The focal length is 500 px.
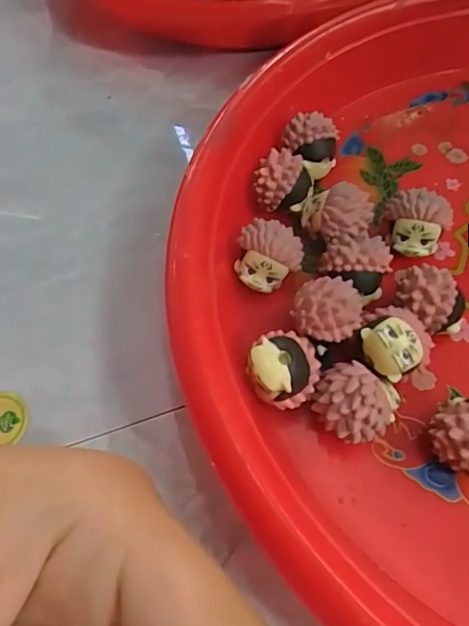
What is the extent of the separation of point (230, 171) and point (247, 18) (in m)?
0.083

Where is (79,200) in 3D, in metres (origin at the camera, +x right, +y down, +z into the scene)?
(-0.057, -0.041, 0.184)

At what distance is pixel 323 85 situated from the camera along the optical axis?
183mm

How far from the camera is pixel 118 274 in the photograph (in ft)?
0.551

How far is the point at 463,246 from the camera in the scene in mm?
163

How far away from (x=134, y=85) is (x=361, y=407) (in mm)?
170

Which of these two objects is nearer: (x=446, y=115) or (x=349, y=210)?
(x=349, y=210)

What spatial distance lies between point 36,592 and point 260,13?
20.3 cm

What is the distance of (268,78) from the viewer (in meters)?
0.168

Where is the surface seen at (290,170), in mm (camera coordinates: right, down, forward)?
(18, -45, 159)

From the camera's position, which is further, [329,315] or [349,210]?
[349,210]

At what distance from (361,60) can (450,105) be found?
0.130 feet

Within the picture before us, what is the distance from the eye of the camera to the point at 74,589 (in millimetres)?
79

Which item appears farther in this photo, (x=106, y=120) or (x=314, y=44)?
(x=106, y=120)

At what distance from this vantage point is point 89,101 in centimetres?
21.5

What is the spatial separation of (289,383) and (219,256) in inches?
1.92

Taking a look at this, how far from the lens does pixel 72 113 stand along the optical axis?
212 mm

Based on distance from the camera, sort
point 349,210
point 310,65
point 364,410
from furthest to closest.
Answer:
point 310,65 > point 349,210 > point 364,410

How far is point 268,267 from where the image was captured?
14.7cm

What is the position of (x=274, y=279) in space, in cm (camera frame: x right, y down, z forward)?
(1.2, -1.0, 14.9)

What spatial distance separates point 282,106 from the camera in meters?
0.172

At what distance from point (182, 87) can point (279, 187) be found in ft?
0.284

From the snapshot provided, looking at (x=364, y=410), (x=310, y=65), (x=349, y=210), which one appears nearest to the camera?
(x=364, y=410)
